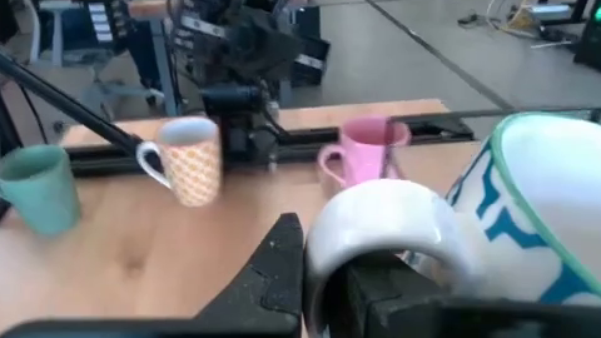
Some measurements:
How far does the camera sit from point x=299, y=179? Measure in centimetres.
63.0
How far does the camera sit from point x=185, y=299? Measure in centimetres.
44.1
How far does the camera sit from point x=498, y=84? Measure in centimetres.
291.8
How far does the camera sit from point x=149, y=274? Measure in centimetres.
47.1
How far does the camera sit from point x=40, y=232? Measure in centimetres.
52.0
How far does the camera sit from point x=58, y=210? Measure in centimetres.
51.2
